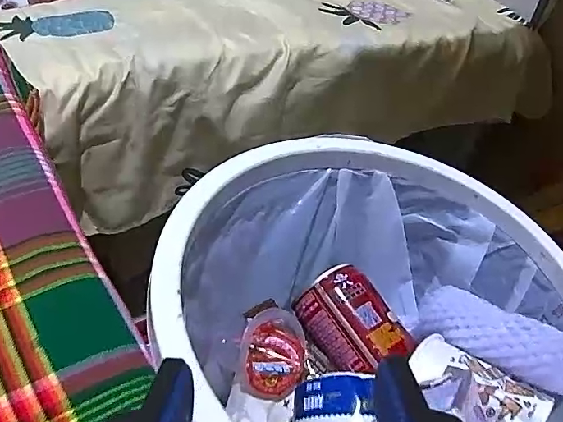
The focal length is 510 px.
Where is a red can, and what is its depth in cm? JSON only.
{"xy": [341, 309], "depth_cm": 28.4}
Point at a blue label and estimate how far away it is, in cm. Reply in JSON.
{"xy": [331, 394], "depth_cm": 21.3}
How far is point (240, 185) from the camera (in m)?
0.263
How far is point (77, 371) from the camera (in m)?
0.169
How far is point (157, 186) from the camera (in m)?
0.584
